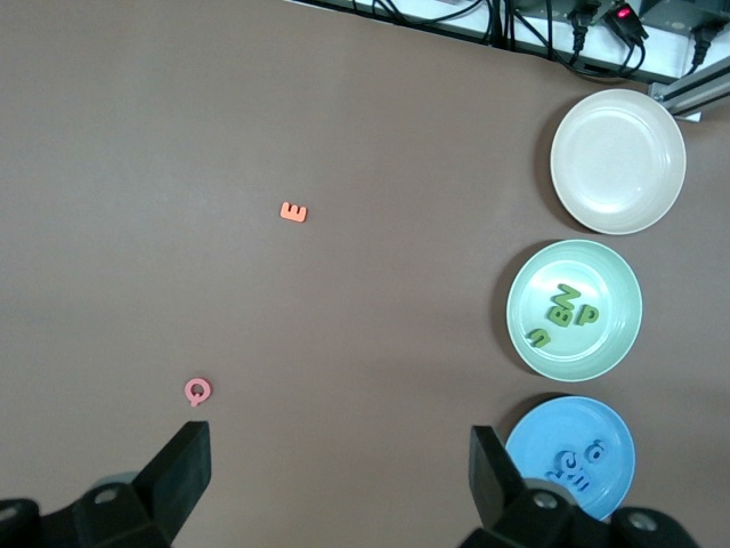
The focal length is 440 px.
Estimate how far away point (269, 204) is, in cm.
58.8
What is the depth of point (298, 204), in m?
0.591
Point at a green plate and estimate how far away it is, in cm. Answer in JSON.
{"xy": [610, 344], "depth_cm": 62.8}
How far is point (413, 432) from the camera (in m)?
0.621
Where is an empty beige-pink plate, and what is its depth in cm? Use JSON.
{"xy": [616, 160], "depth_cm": 62.3}
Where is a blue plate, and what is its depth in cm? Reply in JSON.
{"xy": [607, 426], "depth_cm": 63.6}
